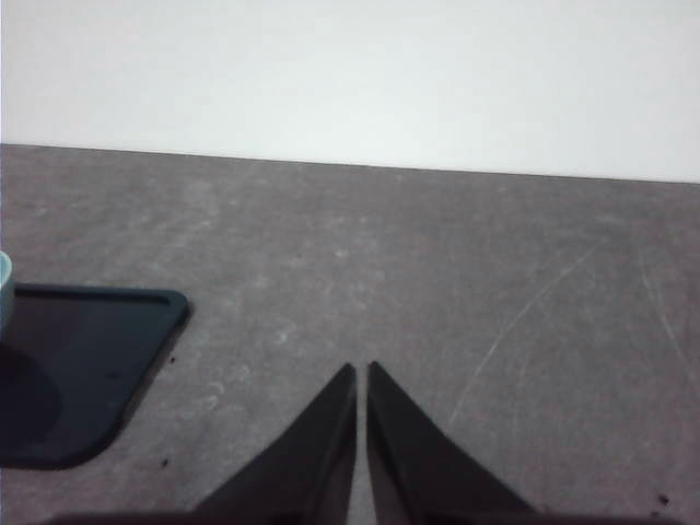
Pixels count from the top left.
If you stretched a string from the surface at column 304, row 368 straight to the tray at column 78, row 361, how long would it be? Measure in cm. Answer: 14.5cm.
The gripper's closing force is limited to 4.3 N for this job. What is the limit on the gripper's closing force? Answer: The closing force is limited to 4.3 N.
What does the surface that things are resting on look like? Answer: It is a flat, dark grey surface with a mottled look, some pale scratches and a few specks.
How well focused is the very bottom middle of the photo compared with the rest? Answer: The dark shape at the bottom middle is blurry, while most of the rest is reasonably sharp.
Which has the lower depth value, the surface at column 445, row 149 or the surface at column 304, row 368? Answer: The surface at column 304, row 368.
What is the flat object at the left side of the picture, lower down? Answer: It looks like a dark, shallow tray with rounded corners, partly cut off by the edge of the picture.
